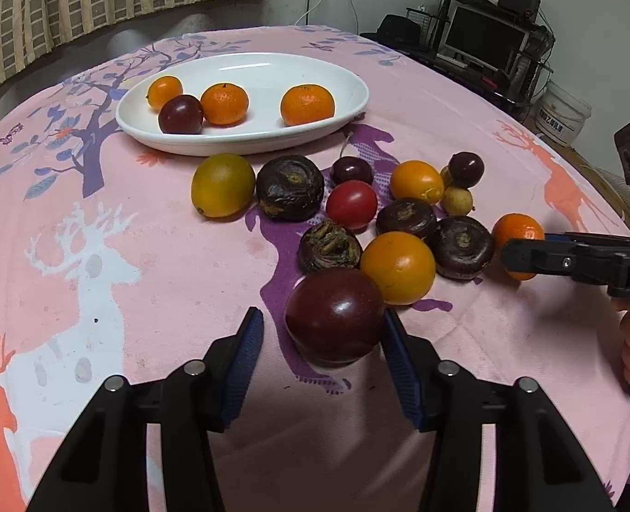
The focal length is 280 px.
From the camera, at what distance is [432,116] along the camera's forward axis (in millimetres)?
292

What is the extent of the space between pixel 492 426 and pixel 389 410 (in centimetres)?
6.0

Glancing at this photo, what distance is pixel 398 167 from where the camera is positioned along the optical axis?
0.592 ft

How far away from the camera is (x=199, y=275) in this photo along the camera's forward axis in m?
0.146

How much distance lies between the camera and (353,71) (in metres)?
0.363

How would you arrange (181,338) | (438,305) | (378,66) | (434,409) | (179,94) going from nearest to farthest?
1. (434,409)
2. (181,338)
3. (438,305)
4. (179,94)
5. (378,66)

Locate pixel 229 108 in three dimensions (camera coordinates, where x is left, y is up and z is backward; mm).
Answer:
(73, 125, -208)

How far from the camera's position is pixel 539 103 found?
875 mm

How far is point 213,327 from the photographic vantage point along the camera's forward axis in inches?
5.10

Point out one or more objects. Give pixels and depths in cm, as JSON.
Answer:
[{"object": "mandarin", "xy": [518, 229], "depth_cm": 13.7}, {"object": "white plate", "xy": [351, 81], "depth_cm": 27.2}, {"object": "pink tablecloth", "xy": [142, 264], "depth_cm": 14.4}, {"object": "dark plum", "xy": [334, 315], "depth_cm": 10.3}]

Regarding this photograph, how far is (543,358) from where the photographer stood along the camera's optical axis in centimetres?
12.4

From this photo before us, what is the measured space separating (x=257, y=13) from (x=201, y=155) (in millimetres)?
1099

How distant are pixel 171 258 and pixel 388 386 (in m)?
0.134

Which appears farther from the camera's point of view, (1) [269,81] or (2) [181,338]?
(1) [269,81]

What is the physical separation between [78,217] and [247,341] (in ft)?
0.566

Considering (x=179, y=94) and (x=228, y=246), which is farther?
(x=179, y=94)

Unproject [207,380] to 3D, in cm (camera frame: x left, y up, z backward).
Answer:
(3.2, -3.7, -7.4)

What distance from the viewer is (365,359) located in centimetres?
12.5
